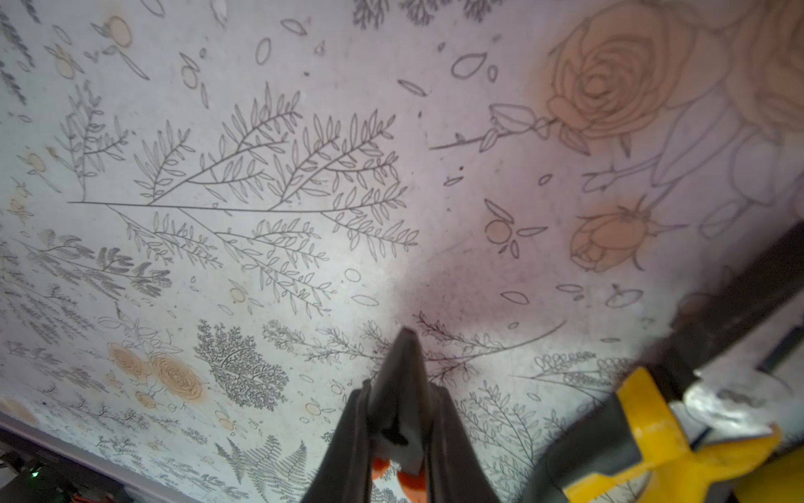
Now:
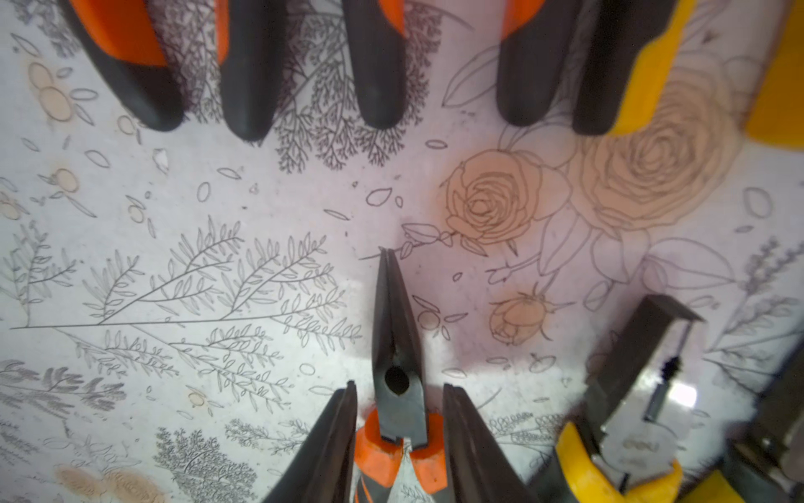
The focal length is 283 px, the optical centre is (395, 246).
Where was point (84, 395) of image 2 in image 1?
[133, 278]
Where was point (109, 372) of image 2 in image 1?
[157, 258]
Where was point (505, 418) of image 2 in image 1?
[562, 355]
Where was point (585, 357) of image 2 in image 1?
[680, 295]
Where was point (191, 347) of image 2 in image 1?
[236, 238]
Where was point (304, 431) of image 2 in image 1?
[340, 341]
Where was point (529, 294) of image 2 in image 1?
[631, 209]
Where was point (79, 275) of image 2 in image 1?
[131, 148]
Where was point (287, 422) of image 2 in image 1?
[324, 329]
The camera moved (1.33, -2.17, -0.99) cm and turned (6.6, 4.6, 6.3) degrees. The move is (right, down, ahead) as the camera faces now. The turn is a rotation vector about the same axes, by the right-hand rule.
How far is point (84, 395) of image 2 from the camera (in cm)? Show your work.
In image 1: (133, 278)
Lens distortion: small, but non-square pixels can throw off triangulation
Depth by eye ≈ 13.8 cm
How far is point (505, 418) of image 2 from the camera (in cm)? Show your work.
In image 1: (562, 355)
Lens distortion: small, but non-square pixels can throw off triangulation
Depth by eye ≈ 11.8 cm
